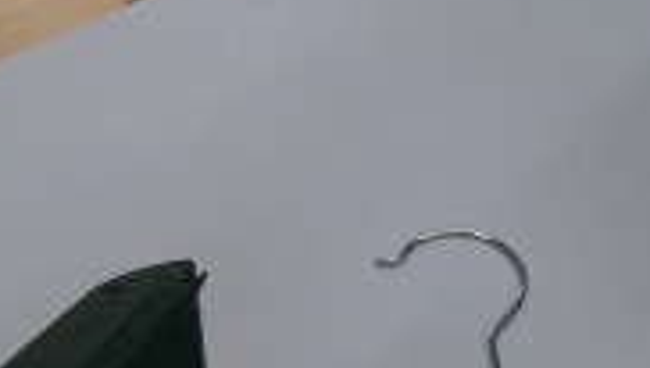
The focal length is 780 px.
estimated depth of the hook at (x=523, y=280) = 26.6 cm
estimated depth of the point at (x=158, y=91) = 35.4 cm
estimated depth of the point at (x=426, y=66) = 36.3 cm
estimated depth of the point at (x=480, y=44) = 37.4 cm
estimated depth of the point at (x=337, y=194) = 30.3 cm
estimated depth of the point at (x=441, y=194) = 30.1 cm
